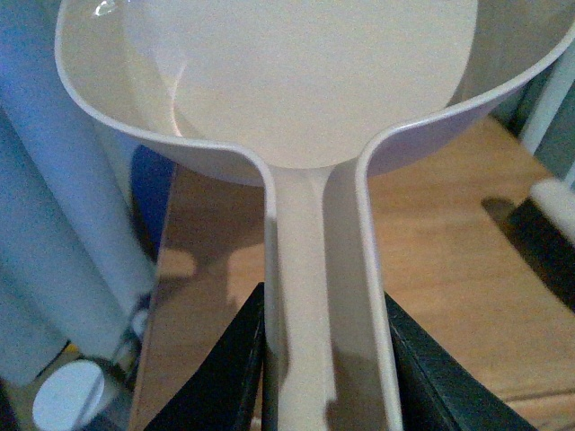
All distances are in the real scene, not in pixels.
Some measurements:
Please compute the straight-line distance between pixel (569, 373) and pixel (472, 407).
About 0.310 m.
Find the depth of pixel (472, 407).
About 0.061 m.
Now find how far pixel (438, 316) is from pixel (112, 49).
About 0.316 m.
